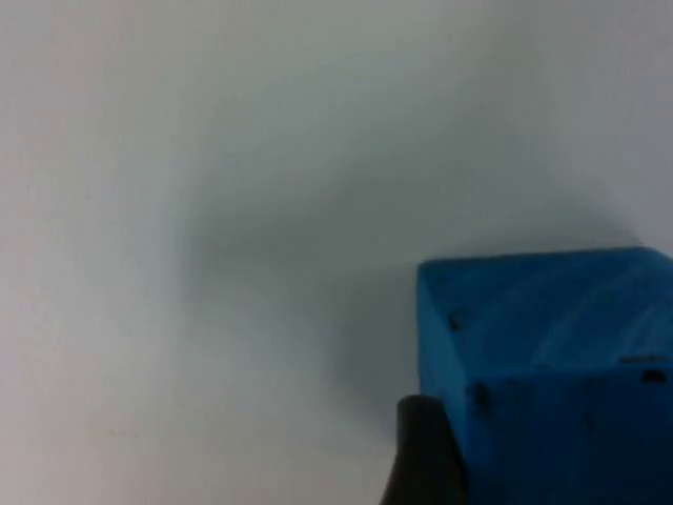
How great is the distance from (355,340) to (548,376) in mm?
59

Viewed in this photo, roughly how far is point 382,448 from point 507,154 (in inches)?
2.84

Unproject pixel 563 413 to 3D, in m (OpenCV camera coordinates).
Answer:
(0.031, 0.020, 0.089)

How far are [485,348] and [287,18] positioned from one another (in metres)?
0.07

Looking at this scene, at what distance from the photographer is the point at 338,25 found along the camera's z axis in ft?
0.40

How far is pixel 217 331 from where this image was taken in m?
0.14

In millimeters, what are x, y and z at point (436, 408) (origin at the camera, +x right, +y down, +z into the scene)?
(18, 24, 111)

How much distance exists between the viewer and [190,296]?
13.8 centimetres

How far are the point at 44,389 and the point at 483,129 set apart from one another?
110 mm

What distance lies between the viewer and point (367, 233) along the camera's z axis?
5.27 inches

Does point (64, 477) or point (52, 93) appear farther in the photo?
point (64, 477)

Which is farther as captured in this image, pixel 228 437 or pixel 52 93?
pixel 228 437

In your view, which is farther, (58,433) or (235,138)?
(58,433)

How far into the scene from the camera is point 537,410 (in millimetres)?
89

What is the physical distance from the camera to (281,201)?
13.2cm

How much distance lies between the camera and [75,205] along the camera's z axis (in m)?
0.13

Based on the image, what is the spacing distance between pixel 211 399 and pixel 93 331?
0.03m

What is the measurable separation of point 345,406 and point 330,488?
2.2 cm

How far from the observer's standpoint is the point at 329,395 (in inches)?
5.73

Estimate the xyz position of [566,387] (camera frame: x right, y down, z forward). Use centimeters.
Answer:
(3.1, 1.6, 8.8)

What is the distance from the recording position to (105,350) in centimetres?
14.2
